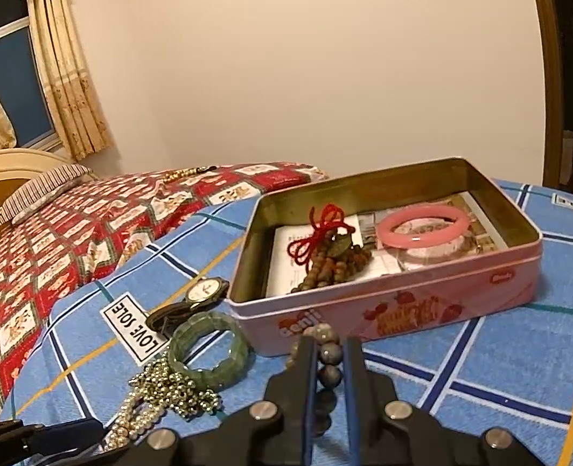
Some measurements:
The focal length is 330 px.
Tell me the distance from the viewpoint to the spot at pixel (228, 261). 33 centimeters
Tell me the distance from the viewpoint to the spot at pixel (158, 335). 26 centimeters
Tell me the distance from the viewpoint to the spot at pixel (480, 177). 25 centimeters
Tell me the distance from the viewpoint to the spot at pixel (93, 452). 16 centimeters
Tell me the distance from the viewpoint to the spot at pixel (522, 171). 104 centimeters
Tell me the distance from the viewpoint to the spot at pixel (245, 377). 20 centimeters
